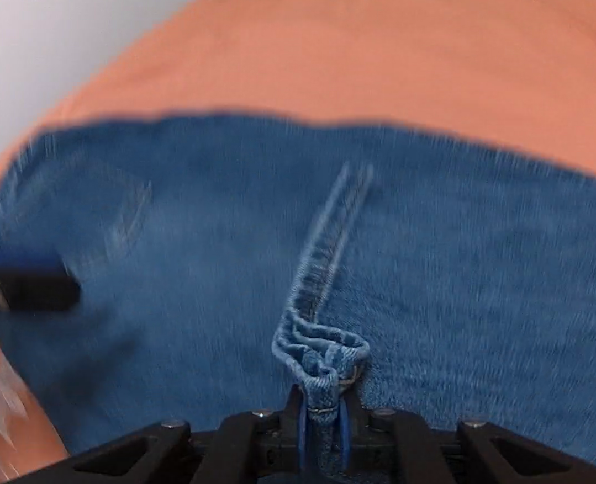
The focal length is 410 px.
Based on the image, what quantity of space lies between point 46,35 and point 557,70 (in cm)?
116.3

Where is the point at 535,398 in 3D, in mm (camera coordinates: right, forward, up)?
(102, 147, -65)

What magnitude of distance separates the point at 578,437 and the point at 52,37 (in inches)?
50.94

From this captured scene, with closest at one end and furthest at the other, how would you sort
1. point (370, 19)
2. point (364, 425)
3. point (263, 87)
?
point (364, 425)
point (263, 87)
point (370, 19)

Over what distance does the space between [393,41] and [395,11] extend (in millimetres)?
110

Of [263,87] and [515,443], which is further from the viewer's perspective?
[263,87]

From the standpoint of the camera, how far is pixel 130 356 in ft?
0.636

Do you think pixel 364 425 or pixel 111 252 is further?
pixel 111 252

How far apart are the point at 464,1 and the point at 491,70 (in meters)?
0.237

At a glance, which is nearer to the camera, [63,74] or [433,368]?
[433,368]

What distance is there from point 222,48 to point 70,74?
0.753m

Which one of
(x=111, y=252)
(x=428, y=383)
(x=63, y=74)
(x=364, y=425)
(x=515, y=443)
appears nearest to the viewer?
(x=515, y=443)

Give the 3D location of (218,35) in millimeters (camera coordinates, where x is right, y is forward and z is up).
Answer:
(-122, 562, 316)

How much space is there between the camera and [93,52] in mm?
1029

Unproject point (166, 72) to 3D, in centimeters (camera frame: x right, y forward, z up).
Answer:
(-17.7, 50.7, 23.4)

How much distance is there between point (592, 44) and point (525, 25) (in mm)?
94

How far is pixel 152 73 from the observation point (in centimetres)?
51.8

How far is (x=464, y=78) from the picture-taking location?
36.4 centimetres

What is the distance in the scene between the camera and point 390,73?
1.276 feet

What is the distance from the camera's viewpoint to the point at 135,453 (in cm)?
7.8

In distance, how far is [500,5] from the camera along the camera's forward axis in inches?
18.95

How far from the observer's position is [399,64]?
399 mm

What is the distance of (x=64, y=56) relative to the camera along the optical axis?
94.8 cm
